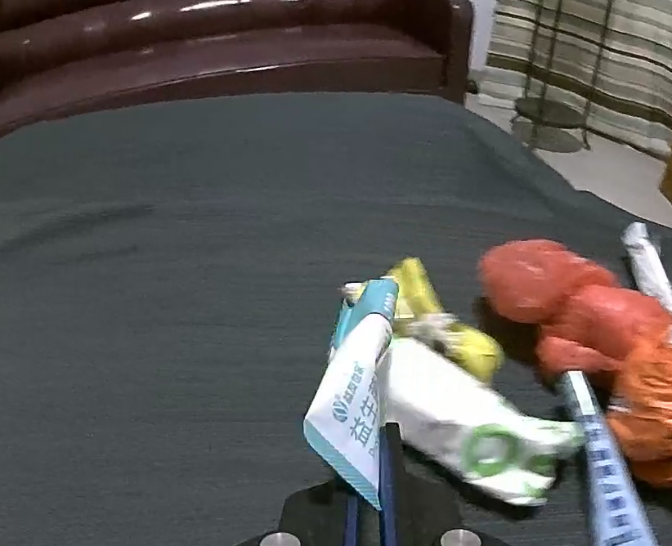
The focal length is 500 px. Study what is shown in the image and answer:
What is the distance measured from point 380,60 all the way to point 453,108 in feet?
3.774

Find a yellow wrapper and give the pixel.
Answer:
(442, 320)

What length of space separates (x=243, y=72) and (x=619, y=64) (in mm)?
1369

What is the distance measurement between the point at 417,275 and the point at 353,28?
1.774 meters

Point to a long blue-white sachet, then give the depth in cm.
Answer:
(615, 493), 13.6 cm

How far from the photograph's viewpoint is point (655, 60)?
150.7 cm

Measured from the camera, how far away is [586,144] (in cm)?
173.3

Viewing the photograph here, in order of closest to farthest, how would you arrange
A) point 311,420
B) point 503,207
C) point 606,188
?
point 311,420 → point 503,207 → point 606,188

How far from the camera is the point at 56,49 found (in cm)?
151.2

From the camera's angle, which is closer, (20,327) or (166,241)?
(20,327)

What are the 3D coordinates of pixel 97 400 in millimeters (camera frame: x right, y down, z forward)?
(-97, 49, 181)

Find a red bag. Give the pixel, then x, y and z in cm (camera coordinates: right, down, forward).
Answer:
[533,280], at (7.8, 0.2, 18.8)

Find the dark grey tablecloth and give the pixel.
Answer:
(33,345)

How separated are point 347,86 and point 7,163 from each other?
1283 mm

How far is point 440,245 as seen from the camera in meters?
0.262

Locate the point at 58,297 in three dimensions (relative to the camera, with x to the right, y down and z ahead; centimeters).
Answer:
(-14.3, 1.0, 23.0)

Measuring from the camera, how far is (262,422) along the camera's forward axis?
176 millimetres

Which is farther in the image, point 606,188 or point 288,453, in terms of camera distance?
point 606,188

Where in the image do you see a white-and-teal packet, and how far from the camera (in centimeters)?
(351, 393), 10.3 centimeters

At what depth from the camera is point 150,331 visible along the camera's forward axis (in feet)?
0.695

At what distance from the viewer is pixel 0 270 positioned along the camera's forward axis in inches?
9.85

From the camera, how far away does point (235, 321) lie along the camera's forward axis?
217 millimetres

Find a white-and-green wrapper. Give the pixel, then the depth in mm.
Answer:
(466, 427), 149 mm
